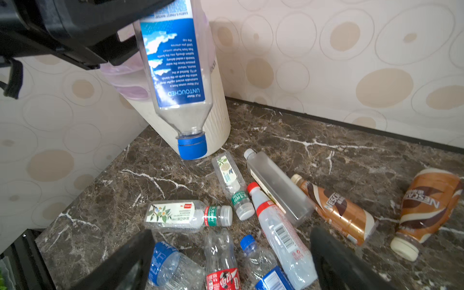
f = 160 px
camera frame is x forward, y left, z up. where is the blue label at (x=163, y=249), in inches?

(13.2, 5.6, -8.1)

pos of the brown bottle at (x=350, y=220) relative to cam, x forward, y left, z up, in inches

(11.4, -8.3, -5.0)

